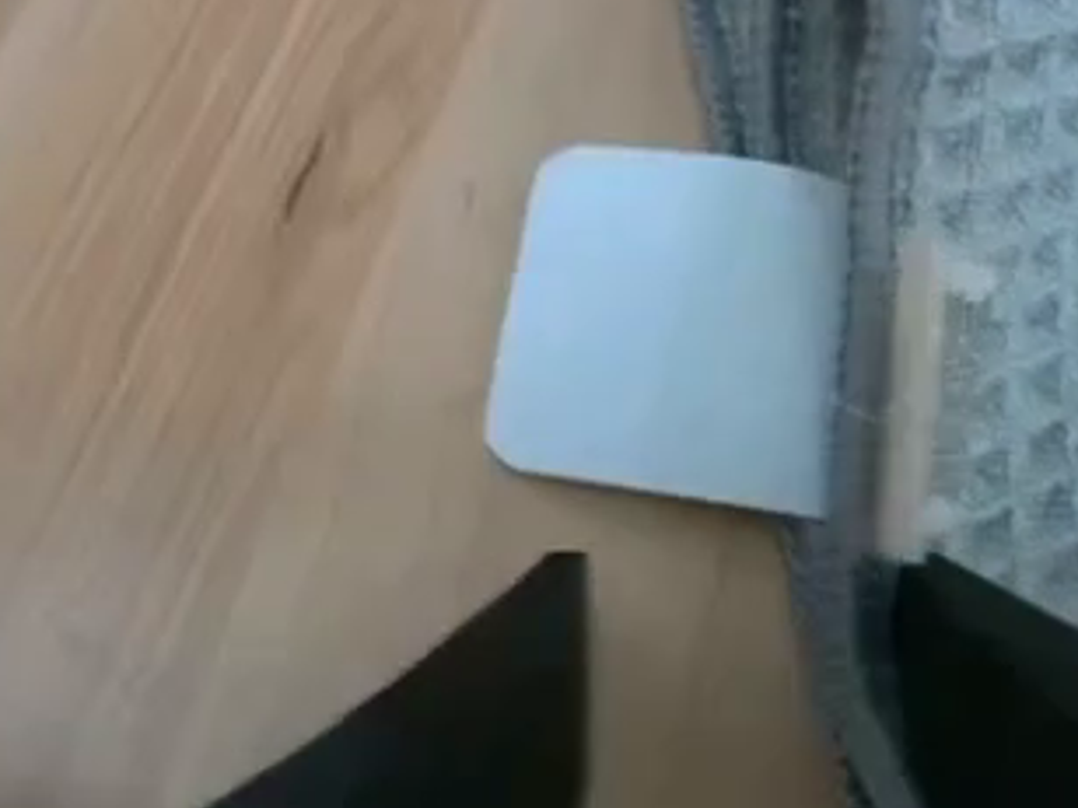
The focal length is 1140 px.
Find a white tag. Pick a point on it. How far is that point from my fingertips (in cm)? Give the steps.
Where the fingertips would meet: pixel (738, 607), depth ≈ 11.0 cm
White tag: pixel (680, 271), depth ≈ 11.4 cm
Ahead = object depth - fingertip depth = 11.4 - 11.0 = 0.4 cm
Right of the fingertips ≈ -0.5 cm
Down from the fingertips ≈ -3.3 cm
Distance = √(ahead² + right² + down²) = √(0.4² + (-0.5)² + (-3.3)²) = 3.4 cm
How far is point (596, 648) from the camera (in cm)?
10.5
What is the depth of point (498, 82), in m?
0.116
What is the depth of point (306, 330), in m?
0.106
